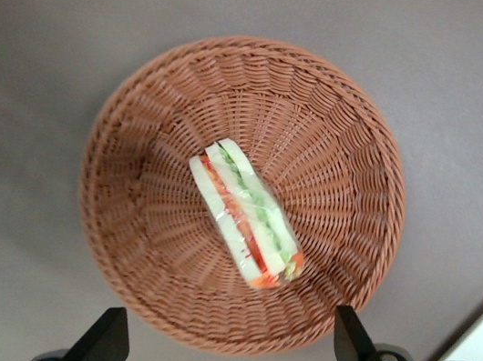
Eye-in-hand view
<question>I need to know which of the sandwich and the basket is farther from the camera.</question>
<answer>basket</answer>
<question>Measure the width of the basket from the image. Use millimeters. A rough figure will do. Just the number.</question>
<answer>289</answer>
